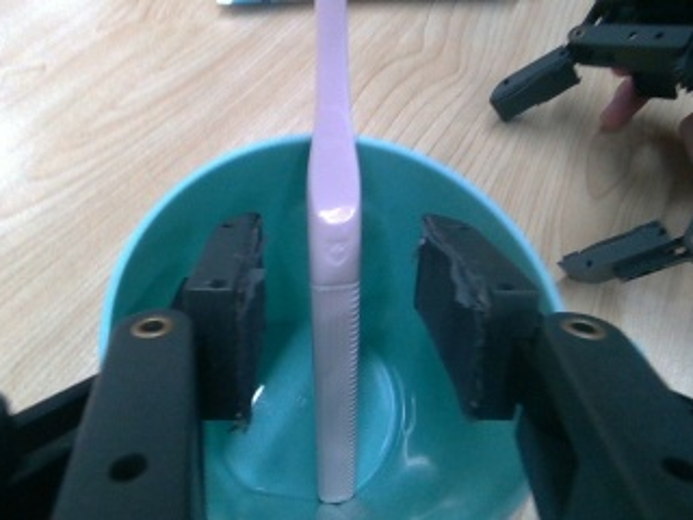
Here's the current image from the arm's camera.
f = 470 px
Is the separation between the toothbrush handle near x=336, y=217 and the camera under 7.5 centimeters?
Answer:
no
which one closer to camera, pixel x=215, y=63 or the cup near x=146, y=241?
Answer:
the cup near x=146, y=241
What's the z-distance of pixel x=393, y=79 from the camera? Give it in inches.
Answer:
10.6 inches
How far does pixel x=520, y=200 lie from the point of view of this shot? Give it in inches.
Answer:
9.5 inches
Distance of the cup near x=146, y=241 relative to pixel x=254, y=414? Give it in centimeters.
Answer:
9.6 centimeters
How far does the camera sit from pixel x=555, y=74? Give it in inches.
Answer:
9.3 inches
